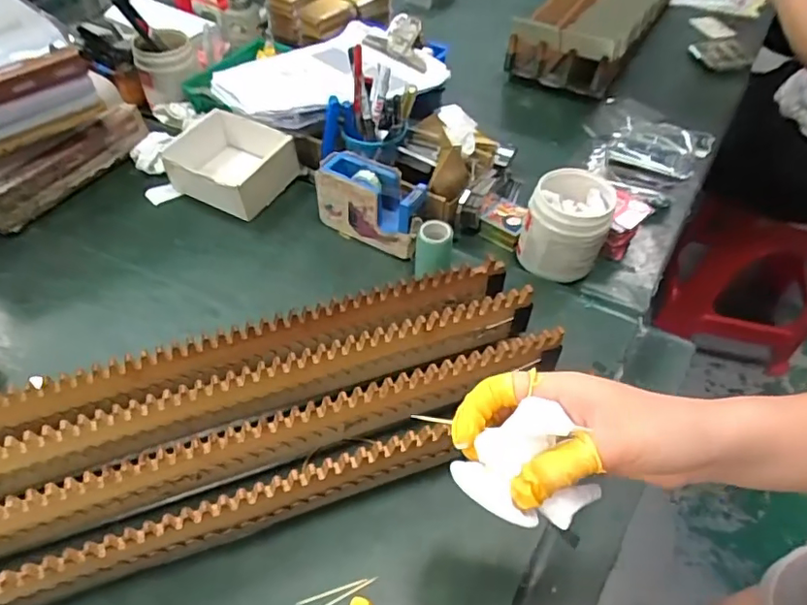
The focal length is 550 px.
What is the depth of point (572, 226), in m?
0.622
